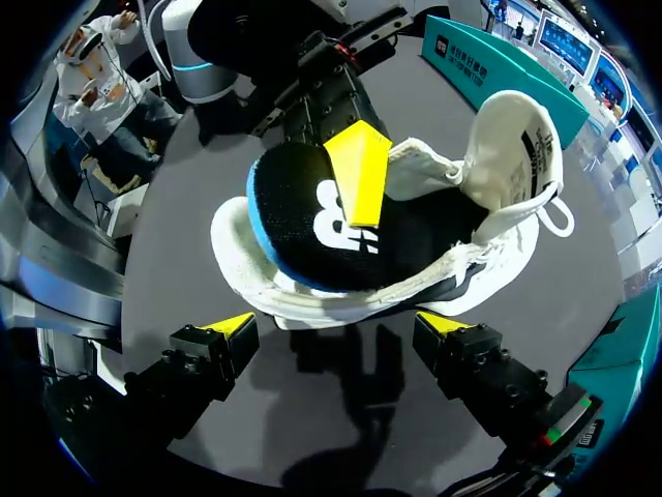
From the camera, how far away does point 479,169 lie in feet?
0.338

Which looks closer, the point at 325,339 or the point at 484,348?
the point at 484,348

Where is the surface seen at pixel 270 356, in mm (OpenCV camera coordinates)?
(-60, 108, 174)

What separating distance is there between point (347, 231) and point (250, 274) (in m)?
0.049

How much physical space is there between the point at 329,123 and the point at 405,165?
2.05 inches

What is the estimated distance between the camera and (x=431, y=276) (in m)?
0.092

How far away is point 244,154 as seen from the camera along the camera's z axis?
27.4cm

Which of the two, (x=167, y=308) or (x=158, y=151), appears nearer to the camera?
(x=167, y=308)

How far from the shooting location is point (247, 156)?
0.891 feet

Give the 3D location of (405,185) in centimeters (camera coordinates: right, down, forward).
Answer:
(4.5, -3.4, 13.3)

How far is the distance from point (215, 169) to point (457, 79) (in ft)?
1.623

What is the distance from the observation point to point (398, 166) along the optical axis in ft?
0.381

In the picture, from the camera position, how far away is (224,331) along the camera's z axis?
77 mm

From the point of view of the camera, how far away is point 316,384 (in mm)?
162

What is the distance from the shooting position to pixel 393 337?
17.6 cm

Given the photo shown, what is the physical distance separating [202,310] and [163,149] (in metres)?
0.345

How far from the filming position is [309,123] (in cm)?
9.8

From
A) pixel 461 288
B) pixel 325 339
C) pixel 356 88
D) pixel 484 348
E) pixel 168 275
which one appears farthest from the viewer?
pixel 168 275

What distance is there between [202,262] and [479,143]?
0.886ft

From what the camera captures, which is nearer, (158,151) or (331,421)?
(331,421)

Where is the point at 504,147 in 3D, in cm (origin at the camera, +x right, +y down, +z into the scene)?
(8.4, -4.6, 7.9)

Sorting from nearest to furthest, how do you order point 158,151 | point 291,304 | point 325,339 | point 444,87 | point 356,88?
point 356,88 → point 291,304 → point 325,339 → point 158,151 → point 444,87

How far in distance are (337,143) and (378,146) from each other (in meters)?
0.016
